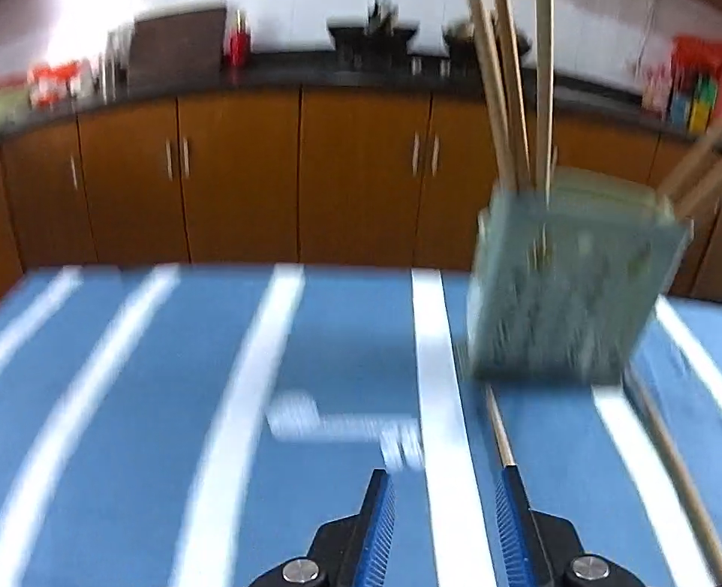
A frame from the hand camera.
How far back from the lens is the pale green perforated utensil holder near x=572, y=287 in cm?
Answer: It's about 26.7 cm away.
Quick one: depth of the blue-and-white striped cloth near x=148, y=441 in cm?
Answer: Close to 26.3 cm.
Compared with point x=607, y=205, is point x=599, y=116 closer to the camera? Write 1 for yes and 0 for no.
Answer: 0
